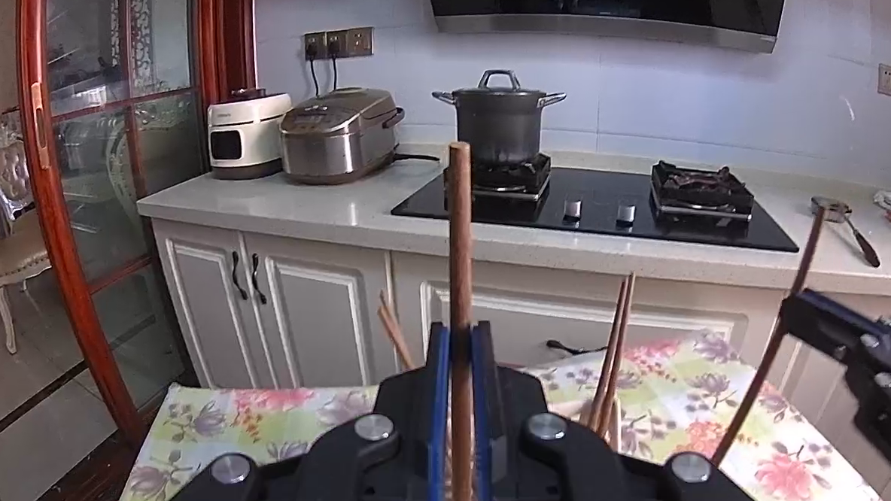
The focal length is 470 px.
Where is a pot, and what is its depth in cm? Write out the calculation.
Location: (498, 120)
Endpoints: (434, 91), (540, 136)
Apparent span = sqrt((540 - 434)^2 + (136 - 91)^2) = 115 px
Physical span: about 25.2 cm
Depth = focal length * physical span / apparent span = 470 * 25.2 / 115 = 103.0 cm
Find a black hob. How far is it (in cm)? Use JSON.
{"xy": [603, 195], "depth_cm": 99.3}
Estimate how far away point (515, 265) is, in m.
0.808
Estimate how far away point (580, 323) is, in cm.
81.0
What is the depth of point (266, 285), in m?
1.017
